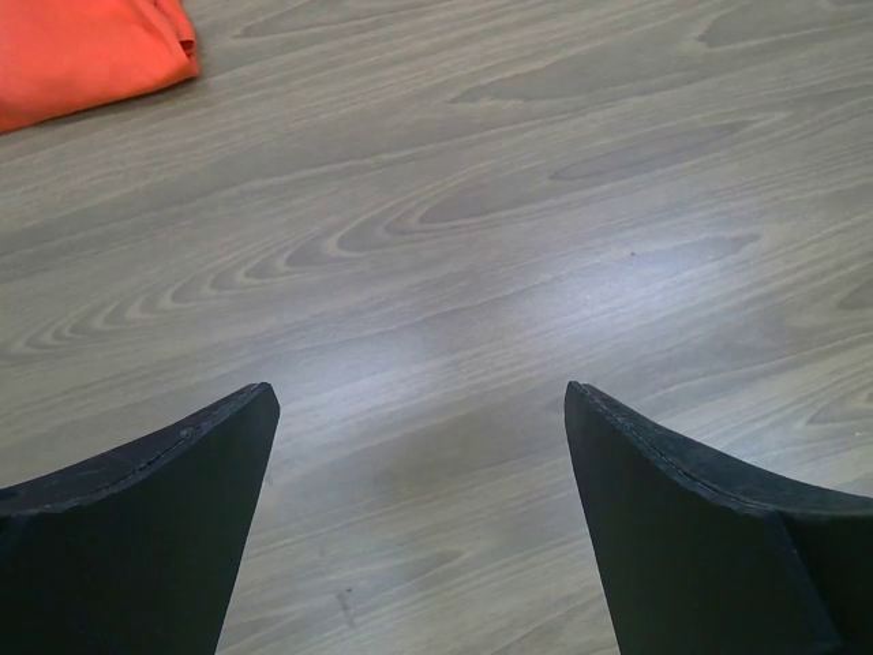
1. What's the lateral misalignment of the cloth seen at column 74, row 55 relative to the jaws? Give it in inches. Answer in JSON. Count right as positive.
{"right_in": -8.8}
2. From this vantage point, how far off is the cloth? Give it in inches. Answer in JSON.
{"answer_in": 13.1}
